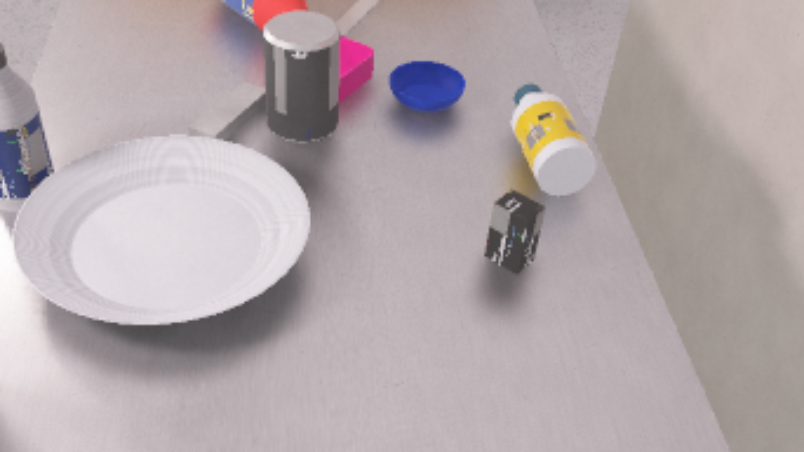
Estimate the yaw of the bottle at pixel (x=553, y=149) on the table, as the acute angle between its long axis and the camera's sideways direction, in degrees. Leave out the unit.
80

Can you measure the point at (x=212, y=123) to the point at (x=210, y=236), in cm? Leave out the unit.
17

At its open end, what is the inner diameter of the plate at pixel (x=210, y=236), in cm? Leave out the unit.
24

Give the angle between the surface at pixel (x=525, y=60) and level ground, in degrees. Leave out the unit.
0

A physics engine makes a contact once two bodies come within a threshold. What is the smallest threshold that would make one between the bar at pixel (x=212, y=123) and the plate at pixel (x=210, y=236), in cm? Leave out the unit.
3

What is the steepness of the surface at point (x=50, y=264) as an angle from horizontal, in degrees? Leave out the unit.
31

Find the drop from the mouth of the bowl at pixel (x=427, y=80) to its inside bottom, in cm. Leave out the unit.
2

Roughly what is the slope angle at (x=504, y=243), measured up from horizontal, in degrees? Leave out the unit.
90

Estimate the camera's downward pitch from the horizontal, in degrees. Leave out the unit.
40

